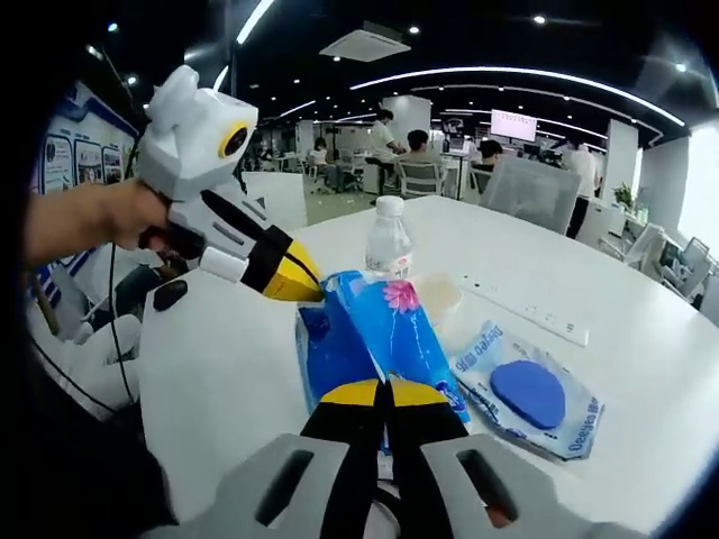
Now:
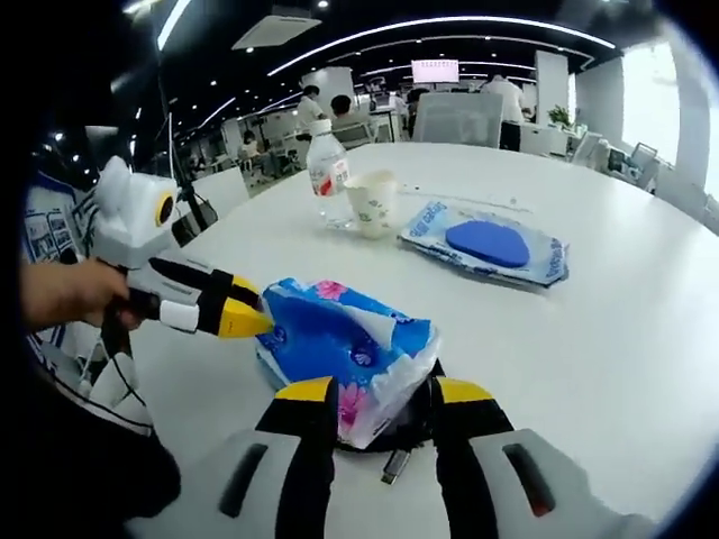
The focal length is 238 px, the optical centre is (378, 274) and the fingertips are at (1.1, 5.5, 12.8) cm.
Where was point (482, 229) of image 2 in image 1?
[530, 374]
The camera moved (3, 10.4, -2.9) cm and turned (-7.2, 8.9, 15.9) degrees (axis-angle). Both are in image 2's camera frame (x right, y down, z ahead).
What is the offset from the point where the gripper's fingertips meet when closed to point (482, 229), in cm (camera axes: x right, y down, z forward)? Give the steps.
Match in image 1: (530, 374)
Lens distortion: too large to triangulate
Depth by eye ~ 29.8 cm
Right of the camera ~ 14.1 cm
Down from the camera ~ -6.0 cm
Offset = (right, down, depth) - fingertips = (14.1, -6.0, 29.8) - (1.1, 5.5, 12.8) = (13.0, -11.5, 17.0) cm
Would the fingertips close on that exact spot? no
